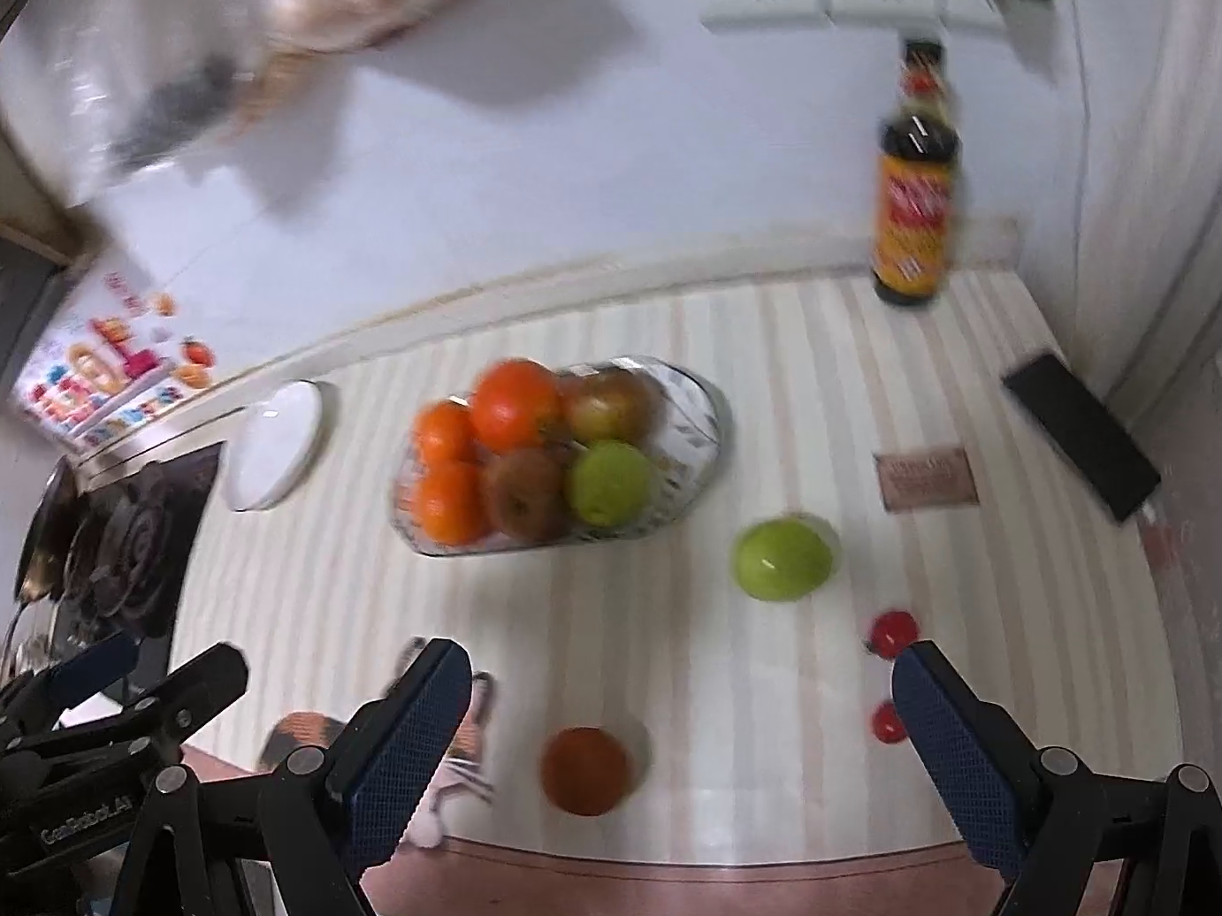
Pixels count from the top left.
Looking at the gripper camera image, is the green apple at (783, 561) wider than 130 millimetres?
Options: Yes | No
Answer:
No
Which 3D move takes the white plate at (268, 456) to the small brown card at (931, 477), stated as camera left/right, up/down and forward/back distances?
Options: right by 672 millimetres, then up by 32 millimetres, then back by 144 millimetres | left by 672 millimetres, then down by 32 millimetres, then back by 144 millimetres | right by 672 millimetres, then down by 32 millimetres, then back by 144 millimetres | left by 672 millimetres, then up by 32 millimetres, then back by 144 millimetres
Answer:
right by 672 millimetres, then down by 32 millimetres, then back by 144 millimetres
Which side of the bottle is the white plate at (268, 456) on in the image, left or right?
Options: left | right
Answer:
left
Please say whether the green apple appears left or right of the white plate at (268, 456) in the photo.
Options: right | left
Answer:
right
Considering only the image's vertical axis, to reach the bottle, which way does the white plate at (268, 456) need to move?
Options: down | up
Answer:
up
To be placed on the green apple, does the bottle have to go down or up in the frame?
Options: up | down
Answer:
down
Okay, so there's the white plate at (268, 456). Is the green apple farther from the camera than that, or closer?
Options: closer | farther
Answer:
closer
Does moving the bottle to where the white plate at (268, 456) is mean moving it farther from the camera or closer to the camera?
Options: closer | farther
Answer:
farther
